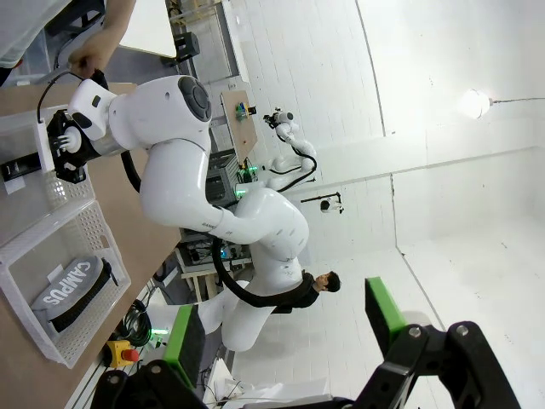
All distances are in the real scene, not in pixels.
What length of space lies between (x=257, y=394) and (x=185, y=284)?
6.211 feet

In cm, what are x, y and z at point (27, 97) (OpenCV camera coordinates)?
(-50.4, -22.9, 45.8)

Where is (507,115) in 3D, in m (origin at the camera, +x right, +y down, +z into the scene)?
(3.467, -1.394, 3.499)

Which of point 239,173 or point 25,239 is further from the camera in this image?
point 239,173

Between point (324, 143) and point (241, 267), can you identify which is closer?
point (241, 267)

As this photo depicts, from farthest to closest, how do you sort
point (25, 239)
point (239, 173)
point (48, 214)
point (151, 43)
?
point (239, 173) > point (151, 43) > point (48, 214) > point (25, 239)

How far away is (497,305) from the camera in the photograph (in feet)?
8.862

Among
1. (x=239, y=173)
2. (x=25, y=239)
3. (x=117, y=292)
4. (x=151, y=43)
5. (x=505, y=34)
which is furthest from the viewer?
(x=505, y=34)

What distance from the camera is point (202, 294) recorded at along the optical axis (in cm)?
311.4

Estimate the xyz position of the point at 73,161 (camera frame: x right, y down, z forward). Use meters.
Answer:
(-0.322, -0.077, 0.422)

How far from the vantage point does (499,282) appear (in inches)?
117.85

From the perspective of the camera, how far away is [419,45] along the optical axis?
334.2 cm

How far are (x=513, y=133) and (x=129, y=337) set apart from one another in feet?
16.894

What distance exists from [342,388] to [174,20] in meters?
4.524

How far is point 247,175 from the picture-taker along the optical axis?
2720 mm

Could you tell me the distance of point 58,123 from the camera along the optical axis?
34.9 centimetres

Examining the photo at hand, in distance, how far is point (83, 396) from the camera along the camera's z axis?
0.585 metres

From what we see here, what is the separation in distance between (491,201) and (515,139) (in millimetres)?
1066

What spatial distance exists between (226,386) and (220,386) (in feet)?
0.092

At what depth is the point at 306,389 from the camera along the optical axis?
1.211 m

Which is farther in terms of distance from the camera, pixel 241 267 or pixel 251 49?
pixel 251 49

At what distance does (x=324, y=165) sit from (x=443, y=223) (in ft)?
6.761

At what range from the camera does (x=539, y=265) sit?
9.493 feet
